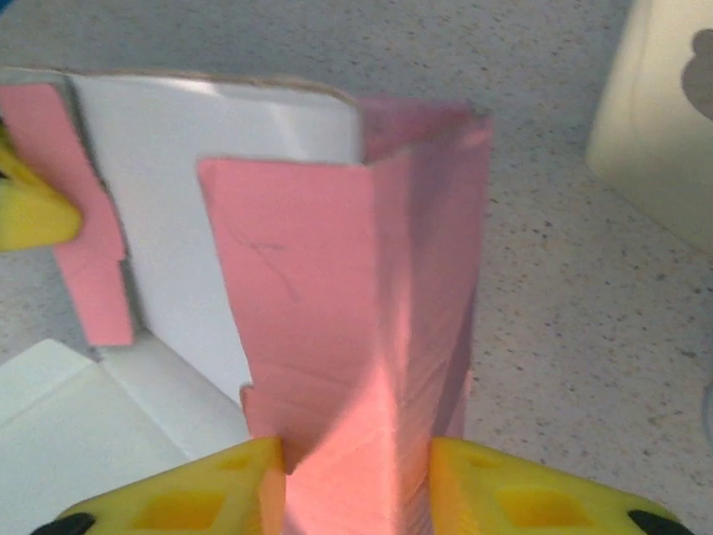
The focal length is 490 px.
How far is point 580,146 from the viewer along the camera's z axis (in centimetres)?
33.2

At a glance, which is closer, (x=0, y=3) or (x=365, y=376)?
(x=365, y=376)

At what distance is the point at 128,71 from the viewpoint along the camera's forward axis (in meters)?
0.451

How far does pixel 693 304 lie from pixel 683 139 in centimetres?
10.2

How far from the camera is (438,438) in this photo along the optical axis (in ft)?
0.288

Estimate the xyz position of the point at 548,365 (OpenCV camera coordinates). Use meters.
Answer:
(0.114, 0.058, 0.289)

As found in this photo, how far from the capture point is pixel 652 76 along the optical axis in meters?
0.228

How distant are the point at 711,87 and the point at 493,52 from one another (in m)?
0.192

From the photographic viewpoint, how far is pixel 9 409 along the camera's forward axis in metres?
0.208

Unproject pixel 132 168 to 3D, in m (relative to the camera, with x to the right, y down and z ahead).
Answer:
(-0.086, -0.038, 0.185)

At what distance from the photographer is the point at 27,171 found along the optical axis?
0.204m

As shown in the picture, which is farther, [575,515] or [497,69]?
[497,69]

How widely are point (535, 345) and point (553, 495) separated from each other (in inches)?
9.40

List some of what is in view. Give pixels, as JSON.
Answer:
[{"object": "folded pink side wall", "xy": [372, 301]}]

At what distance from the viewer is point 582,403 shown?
278mm

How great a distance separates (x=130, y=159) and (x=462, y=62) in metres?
0.279

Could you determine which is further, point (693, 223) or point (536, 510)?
point (693, 223)

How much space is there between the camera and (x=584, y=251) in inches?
12.11
